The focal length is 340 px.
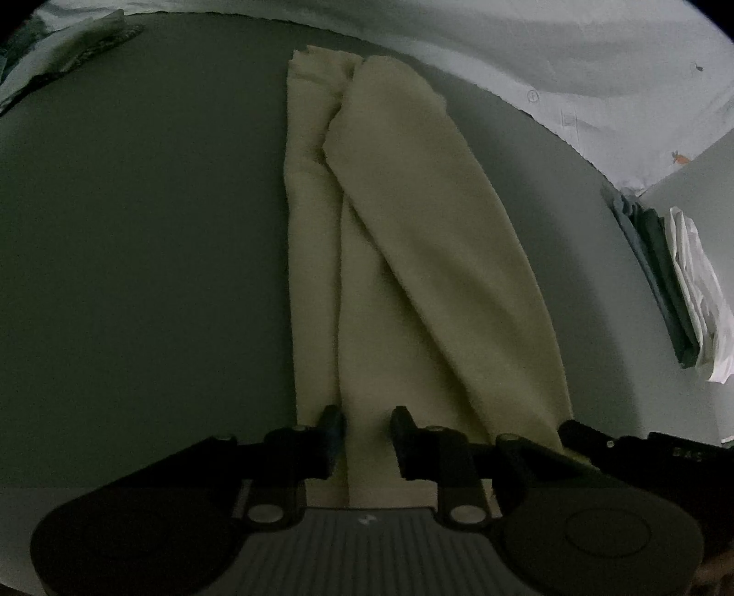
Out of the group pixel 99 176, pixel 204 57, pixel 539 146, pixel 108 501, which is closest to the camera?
pixel 108 501

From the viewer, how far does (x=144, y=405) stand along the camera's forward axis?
5.52 inches

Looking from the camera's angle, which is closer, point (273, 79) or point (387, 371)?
point (387, 371)

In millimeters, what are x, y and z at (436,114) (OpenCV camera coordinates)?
(62, -185, 269)

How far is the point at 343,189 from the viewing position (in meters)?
0.213

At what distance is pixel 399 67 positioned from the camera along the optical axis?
0.294 metres

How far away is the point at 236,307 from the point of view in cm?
18.0

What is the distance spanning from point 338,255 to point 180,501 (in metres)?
0.160

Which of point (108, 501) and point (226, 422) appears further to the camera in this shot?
point (226, 422)

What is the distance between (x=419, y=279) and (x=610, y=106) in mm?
748

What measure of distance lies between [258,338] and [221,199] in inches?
4.00

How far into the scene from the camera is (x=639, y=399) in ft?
1.036

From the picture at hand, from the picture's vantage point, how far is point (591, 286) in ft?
1.158

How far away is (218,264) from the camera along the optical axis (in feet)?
0.610

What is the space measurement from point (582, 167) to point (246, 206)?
0.690 m

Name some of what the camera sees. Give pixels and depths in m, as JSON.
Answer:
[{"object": "beige cloth", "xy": [413, 238], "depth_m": 0.213}]

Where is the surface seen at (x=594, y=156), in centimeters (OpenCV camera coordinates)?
(55.1, -39.4, 63.5)

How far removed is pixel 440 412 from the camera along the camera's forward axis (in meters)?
0.180
